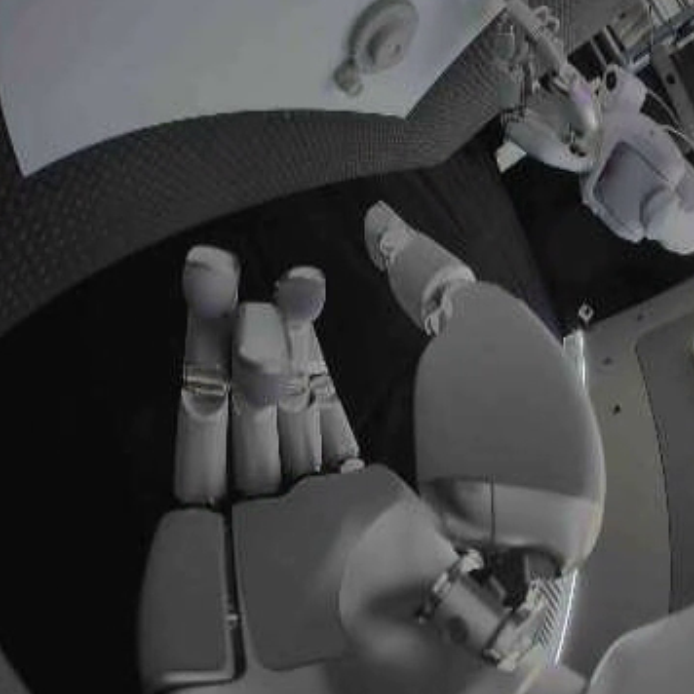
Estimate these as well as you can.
Question: Check: the point at (351, 135) nearer than 40 cm to camera?
a) Yes
b) No
Answer: a

Question: What's the z-distance of the disc at pixel (379, 36) from the camera?
a) 23.7 cm
b) 42.3 cm
c) 13.2 cm
Answer: c

Question: Not the pixel distance, the real one: how far is the disc at pixel (379, 36) from the point at (351, 135)?
a) 7.9 cm
b) 14.7 cm
Answer: b

Question: What distance is there between the point at (355, 114) and the point at (349, 94)?
a) 2.0 cm
b) 4.9 cm
c) 3.2 cm
d) 7.7 cm
Answer: d

